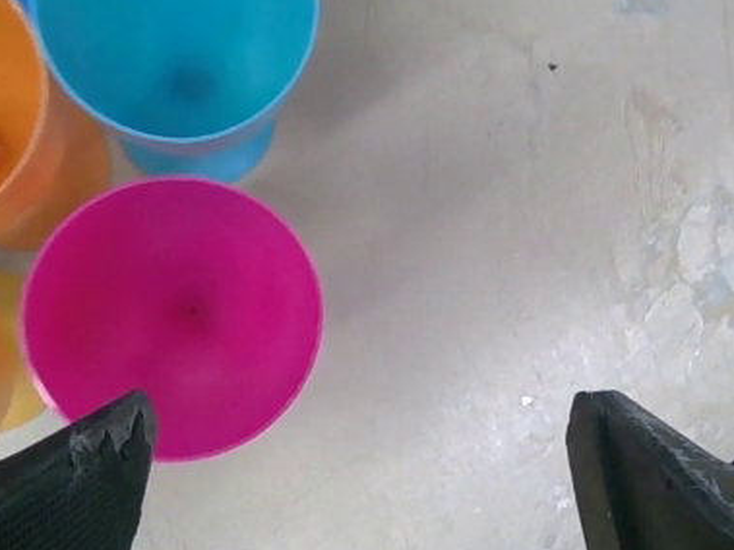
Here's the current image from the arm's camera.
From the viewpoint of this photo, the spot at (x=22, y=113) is 32.9 centimetres away.
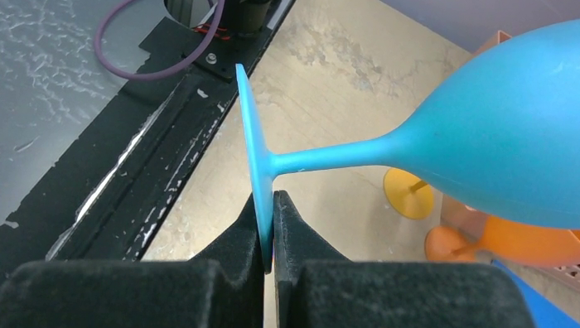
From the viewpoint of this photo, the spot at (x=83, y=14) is 41.1 centimetres away.
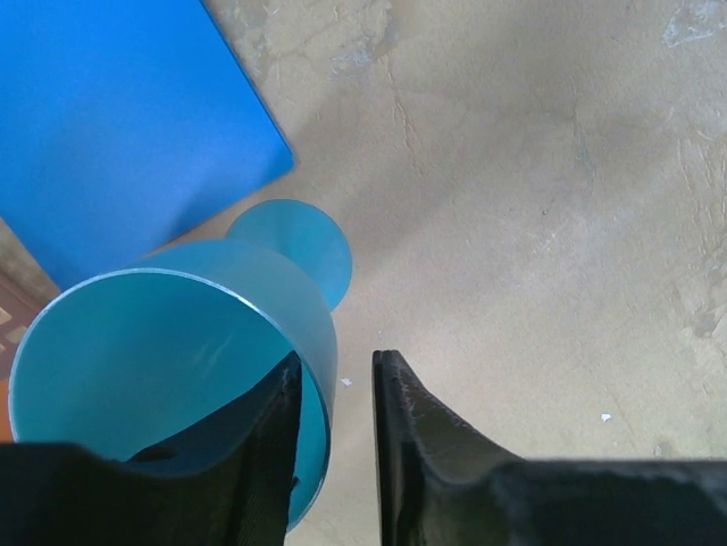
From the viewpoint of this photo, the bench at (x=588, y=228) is 27.1 centimetres away.
